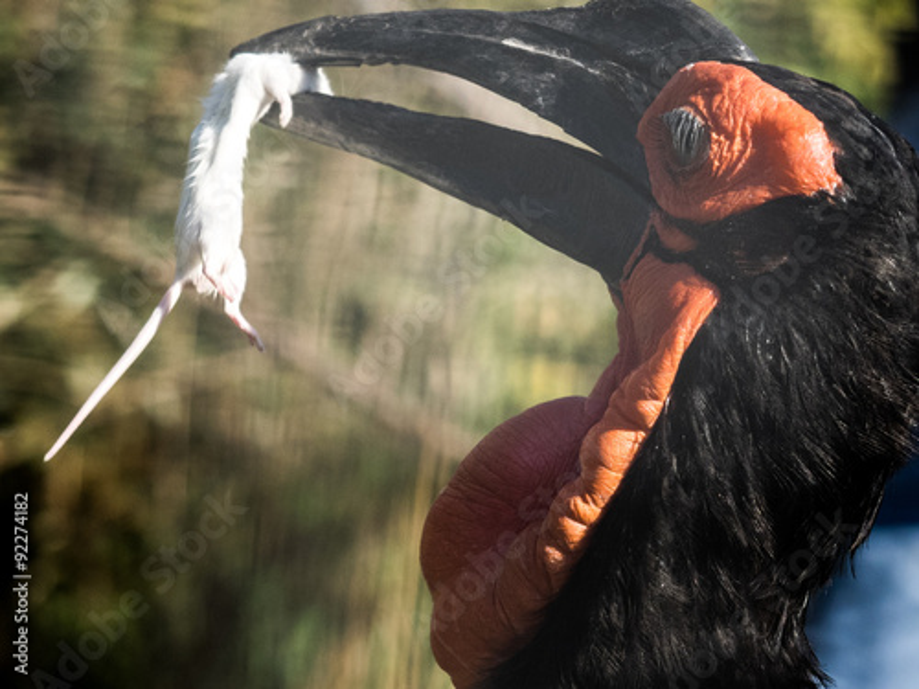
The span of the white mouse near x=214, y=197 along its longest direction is 18.5 cm.
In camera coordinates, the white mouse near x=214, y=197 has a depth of 59.3 cm.
